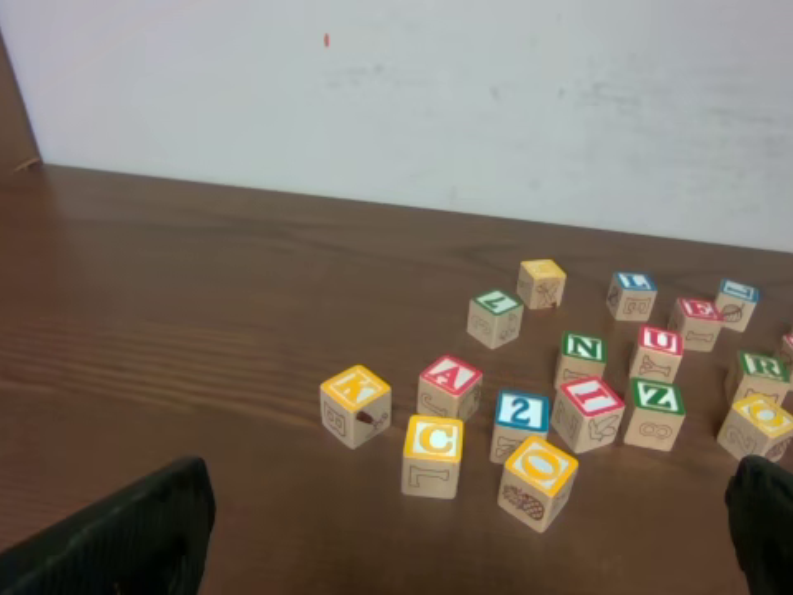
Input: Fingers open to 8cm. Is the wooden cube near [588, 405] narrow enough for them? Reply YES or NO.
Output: YES
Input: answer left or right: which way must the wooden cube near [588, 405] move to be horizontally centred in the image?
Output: left
